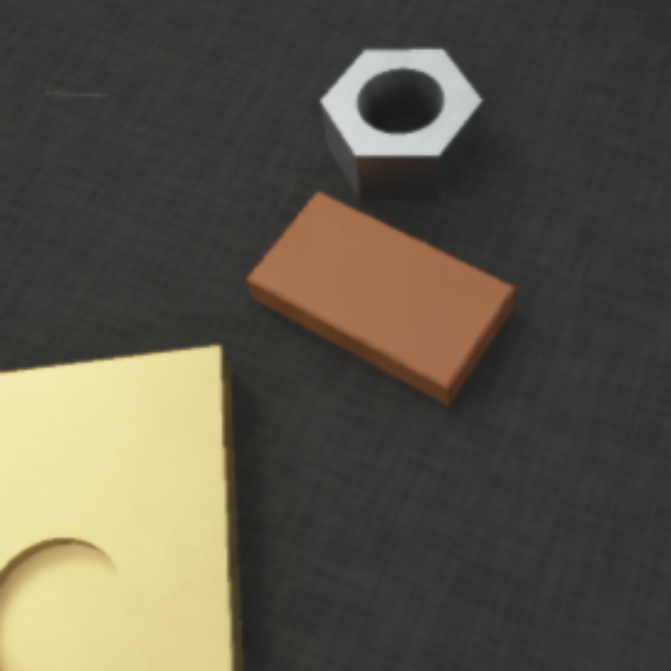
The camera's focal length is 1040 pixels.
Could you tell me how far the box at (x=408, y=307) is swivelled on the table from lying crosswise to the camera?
about 34 degrees
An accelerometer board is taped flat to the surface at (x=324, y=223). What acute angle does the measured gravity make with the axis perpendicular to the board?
about 0 degrees
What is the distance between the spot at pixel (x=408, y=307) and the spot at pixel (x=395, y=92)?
about 2.9 in
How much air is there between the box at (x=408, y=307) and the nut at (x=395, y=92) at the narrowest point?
about 0.4 in
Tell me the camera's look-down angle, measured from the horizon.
about 60 degrees
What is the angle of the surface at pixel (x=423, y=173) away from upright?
about 0 degrees
